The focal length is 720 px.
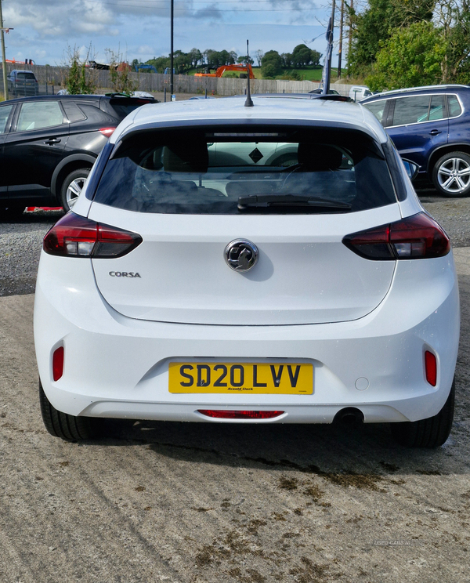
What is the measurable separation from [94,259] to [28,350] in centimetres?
223

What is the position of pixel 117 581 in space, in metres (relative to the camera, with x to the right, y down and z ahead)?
(-0.39, 0.97, 2.41)

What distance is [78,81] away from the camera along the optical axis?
21.1 meters

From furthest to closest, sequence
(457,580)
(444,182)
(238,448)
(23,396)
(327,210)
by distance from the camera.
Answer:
(444,182)
(23,396)
(238,448)
(327,210)
(457,580)

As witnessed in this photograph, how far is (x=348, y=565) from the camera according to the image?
2.49 m

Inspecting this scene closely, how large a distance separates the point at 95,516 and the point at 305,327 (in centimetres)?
111

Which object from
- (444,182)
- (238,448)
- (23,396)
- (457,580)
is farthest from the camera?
(444,182)

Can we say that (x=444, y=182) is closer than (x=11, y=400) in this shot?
No

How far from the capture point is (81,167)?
10.3m

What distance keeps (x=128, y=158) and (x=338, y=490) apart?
5.47 ft

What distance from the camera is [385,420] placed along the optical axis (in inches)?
116

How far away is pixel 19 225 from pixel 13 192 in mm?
475

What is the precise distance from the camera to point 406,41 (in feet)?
80.4

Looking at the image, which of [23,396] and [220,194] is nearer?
[220,194]

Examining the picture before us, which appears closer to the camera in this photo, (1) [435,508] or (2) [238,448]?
(1) [435,508]

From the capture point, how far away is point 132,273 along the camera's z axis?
2.87 m

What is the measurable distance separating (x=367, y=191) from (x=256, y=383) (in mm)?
901

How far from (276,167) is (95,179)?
777 mm

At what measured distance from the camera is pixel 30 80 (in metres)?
52.2

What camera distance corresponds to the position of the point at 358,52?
54.2 m

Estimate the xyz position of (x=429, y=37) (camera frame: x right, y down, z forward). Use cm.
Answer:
(655, -855, 2428)

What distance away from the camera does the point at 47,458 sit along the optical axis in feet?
10.9

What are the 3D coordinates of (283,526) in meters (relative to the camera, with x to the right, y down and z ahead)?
(0.19, 0.90, 2.74)
